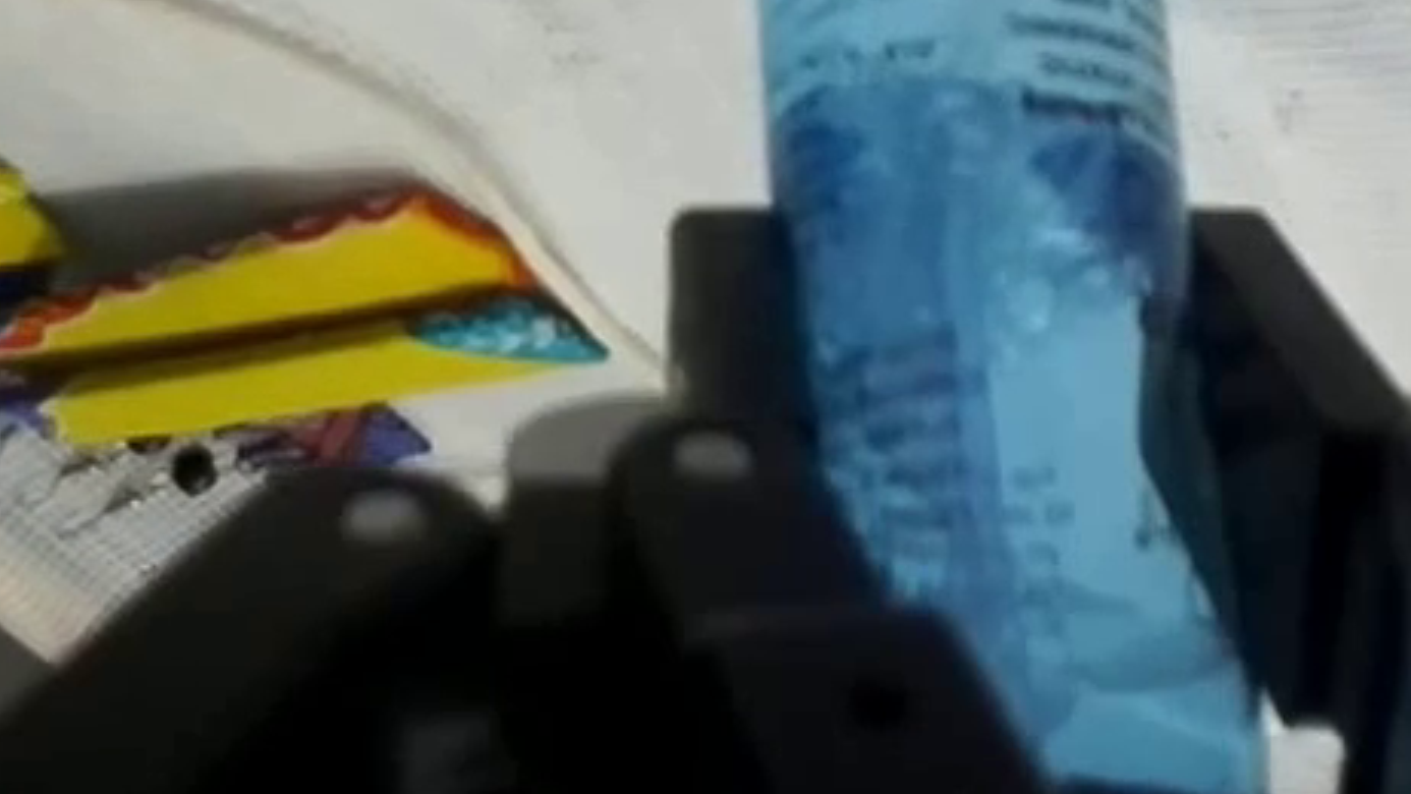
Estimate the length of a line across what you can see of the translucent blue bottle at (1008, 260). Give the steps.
True size ≈ 2.7 cm
Edge pixels: (792, 291), (1188, 236)
Size in the image = √((1188 - 792)² + (291 - 236)²) = 400 px
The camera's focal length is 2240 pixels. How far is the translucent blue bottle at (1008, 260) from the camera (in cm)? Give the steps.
Distance = focal length × true size / size in the image = 2240 × 2.7 / 400 = 15.1 cm
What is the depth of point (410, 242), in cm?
27.6
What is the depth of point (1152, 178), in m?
0.150
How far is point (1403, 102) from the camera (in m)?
0.203
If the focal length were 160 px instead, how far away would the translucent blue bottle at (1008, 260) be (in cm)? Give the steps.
Distance = focal length × true size / size in the image = 160 × 2.7 / 400 = 1.1 cm
